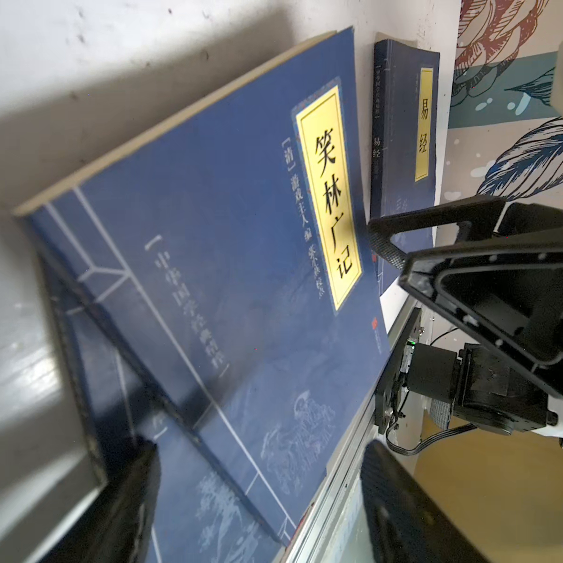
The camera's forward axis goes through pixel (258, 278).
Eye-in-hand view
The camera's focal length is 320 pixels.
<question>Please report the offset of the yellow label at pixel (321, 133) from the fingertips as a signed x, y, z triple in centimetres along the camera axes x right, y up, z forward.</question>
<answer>(2.6, 10.3, 3.1)</answer>
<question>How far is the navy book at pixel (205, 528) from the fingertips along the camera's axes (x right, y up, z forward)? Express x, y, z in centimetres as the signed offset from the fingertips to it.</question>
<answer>(-2.0, -4.2, 2.9)</answer>
